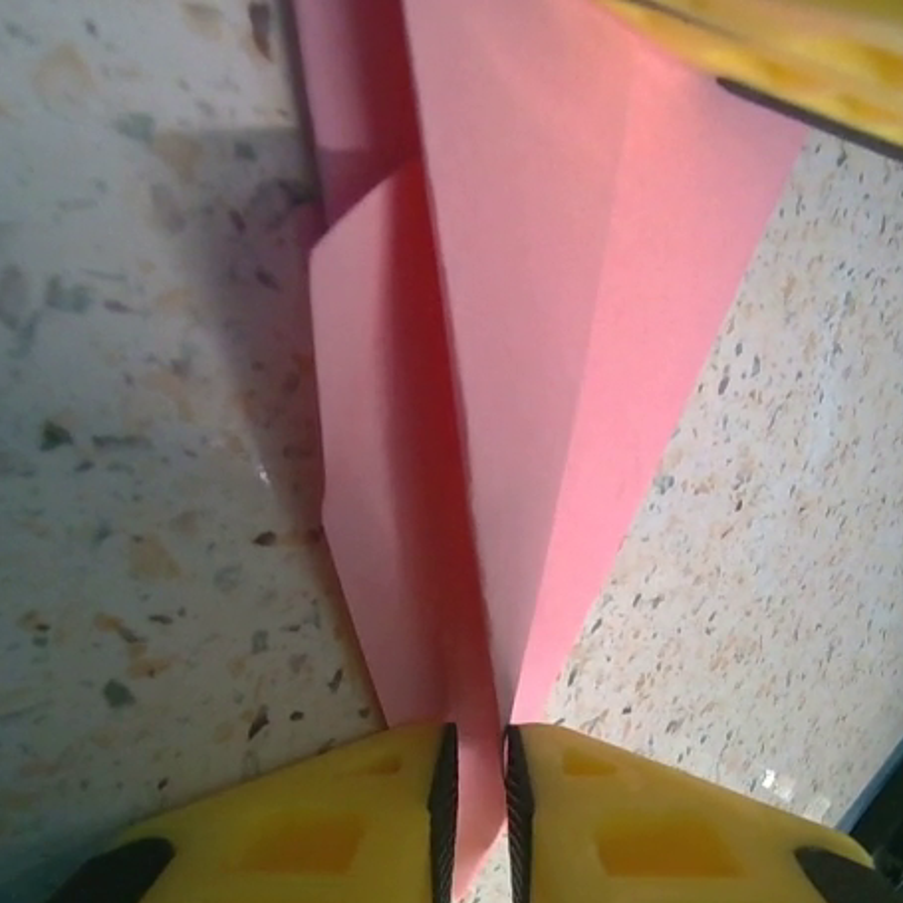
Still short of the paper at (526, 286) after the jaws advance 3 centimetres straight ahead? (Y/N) N
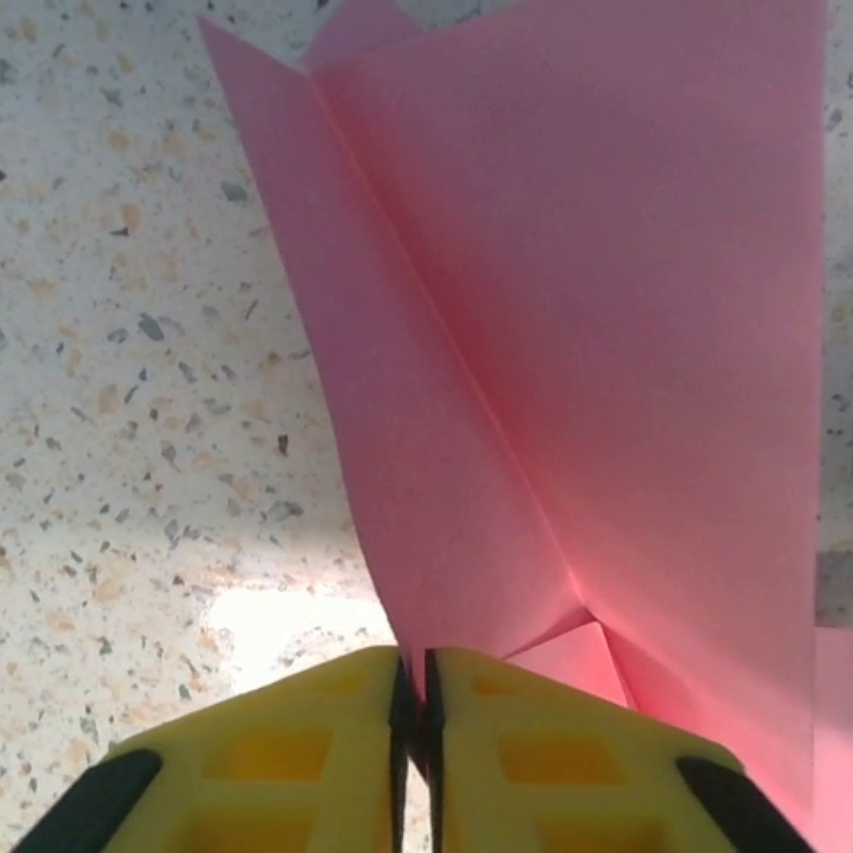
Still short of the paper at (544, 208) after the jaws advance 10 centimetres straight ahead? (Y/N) N
